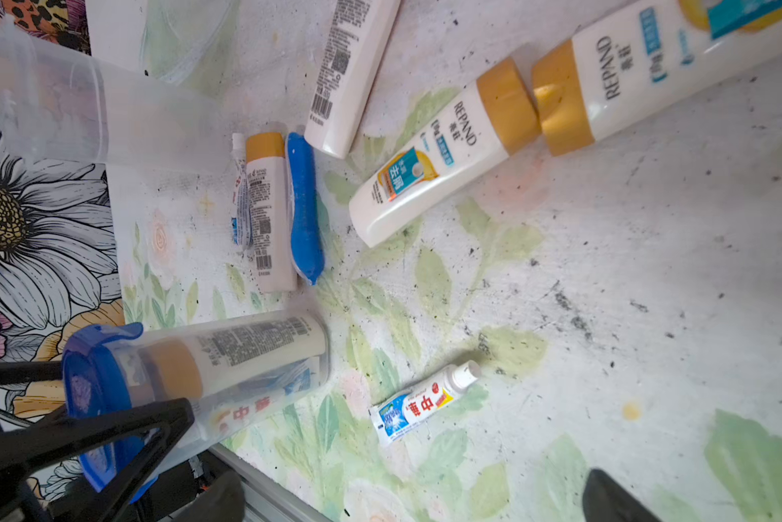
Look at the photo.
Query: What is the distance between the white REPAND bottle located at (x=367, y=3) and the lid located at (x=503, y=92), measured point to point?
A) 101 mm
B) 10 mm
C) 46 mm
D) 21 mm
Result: A)
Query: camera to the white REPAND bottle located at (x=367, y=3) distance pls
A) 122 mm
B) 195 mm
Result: B)
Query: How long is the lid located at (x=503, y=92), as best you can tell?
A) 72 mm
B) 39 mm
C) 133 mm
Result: B)
